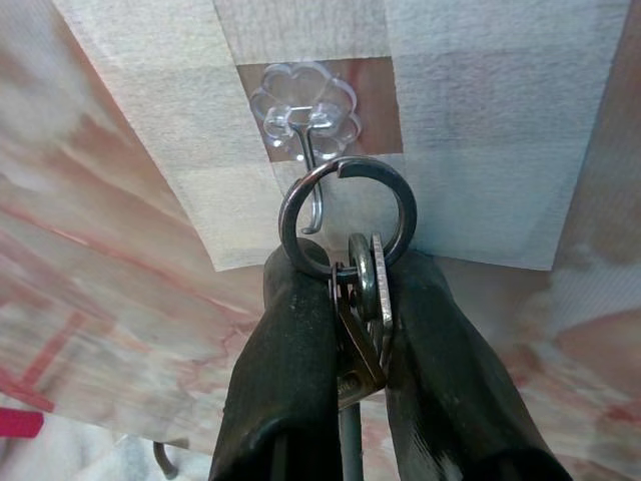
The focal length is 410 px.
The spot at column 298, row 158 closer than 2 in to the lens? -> no
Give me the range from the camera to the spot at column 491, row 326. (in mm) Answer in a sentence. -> The spot at column 491, row 326 is at a depth of 122 mm.
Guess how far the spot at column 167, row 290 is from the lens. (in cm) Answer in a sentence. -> The camera is separated from the spot at column 167, row 290 by 16 cm.
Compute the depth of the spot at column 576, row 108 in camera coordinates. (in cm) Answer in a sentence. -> From where the picture was taken, the spot at column 576, row 108 is about 6 cm away.
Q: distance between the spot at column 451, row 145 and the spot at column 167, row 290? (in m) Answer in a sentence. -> The distance from the spot at column 451, row 145 to the spot at column 167, row 290 is 0.13 m.
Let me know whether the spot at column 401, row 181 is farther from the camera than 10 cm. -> no
